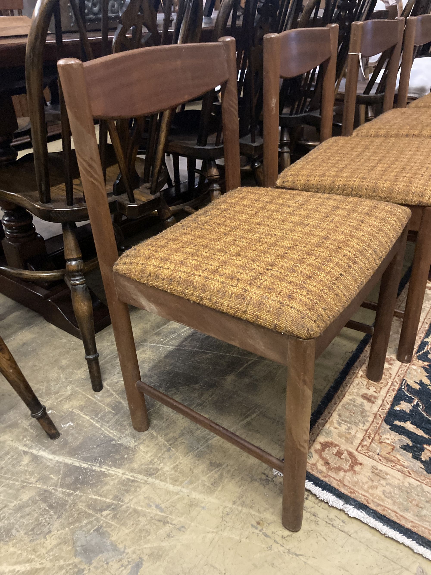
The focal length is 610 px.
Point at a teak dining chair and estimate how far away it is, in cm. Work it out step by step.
Position in the image: (234, 248)
Endpoints: (106, 58), (299, 528)
Apparent size = sqrt((299 - 106)^2 + (528 - 58)^2) = 508 px
Real size: about 95.5 cm
Distance from the camera = focal length * real size / apparent size = 610 * 95.5 / 508 = 114.7 cm
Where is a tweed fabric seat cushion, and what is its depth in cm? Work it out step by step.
Position in the image: (270, 256)
Endpoints: (114, 270), (392, 245)
Apparent size = sqrt((392 - 114)^2 + (270 - 245)^2) = 279 px
Real size: about 52.0 cm
Distance from the camera = focal length * real size / apparent size = 610 * 52.0 / 279 = 113.7 cm
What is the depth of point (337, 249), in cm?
113.1
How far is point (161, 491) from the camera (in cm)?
130.9
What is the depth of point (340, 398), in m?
1.511
